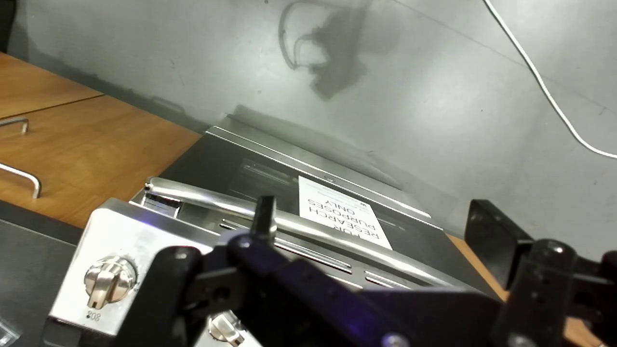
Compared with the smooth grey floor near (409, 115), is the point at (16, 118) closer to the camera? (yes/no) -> yes
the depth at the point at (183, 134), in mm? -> 1179 mm
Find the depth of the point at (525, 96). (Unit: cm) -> 130.6 cm
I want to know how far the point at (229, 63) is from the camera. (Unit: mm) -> 1249 mm
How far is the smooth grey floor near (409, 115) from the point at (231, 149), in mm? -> 717 mm
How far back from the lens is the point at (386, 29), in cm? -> 122.7 cm
